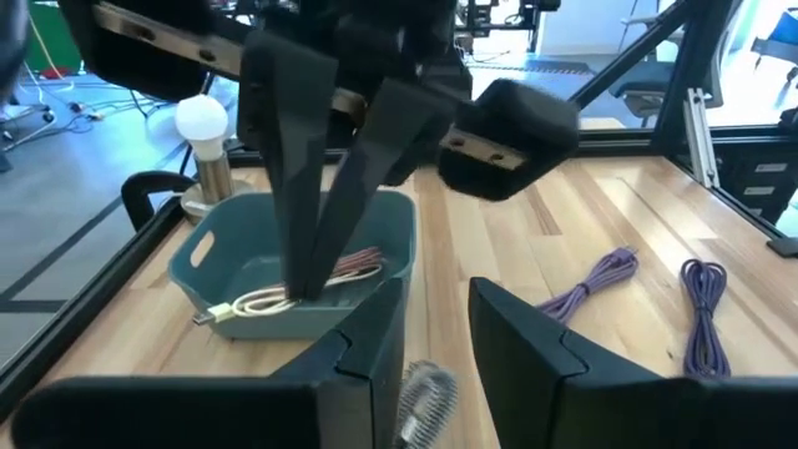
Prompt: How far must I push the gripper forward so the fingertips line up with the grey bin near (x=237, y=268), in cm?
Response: 29.5 cm

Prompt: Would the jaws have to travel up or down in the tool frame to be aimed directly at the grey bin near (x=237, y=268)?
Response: down

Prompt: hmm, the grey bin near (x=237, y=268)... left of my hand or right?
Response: left

